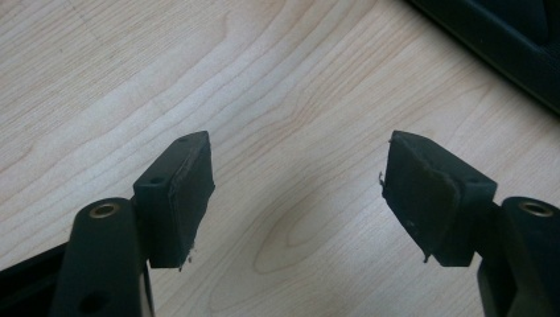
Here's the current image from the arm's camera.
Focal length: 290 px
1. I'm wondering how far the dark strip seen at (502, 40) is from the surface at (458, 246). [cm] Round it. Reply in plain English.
Looks like 13cm.
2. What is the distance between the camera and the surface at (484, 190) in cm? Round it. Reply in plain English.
I'd say 7cm.
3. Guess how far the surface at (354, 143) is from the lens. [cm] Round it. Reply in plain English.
It's roughly 16cm from the lens.
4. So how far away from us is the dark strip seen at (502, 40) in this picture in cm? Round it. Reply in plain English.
Looks like 15cm.
